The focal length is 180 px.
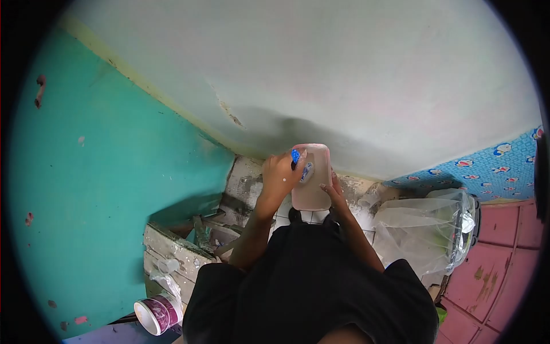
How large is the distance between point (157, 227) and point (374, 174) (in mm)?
1359

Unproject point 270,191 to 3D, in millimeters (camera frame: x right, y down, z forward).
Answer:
(-20, 27, 382)

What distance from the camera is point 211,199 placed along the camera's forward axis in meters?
1.41

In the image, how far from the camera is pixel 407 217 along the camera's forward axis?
813mm

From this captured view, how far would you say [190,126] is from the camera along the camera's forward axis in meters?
0.91

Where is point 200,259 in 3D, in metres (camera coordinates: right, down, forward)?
(-0.318, 0.326, 0.608)

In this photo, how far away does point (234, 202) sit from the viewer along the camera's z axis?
1.65 m

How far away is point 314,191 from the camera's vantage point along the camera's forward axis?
508 millimetres

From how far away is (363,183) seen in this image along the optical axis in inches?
56.93

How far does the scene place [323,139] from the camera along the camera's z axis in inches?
31.20

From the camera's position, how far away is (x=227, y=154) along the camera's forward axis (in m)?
1.47

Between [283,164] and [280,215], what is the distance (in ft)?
3.96

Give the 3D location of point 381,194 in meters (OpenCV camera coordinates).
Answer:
(0.908, 0.142, 1.375)

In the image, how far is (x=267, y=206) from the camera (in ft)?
1.27

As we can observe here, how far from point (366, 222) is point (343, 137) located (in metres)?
1.01

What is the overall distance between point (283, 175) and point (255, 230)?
0.14m
